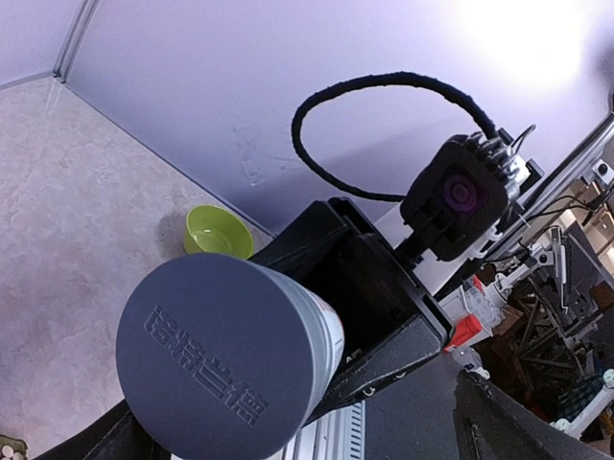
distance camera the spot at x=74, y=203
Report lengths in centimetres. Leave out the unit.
39.5

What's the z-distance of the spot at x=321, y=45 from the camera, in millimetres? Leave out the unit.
544

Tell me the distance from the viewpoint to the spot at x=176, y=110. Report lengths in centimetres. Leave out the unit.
63.0

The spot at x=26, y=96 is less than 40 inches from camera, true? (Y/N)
Y

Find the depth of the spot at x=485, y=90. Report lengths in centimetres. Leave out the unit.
54.3

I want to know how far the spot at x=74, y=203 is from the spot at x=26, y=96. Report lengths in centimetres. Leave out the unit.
28.9

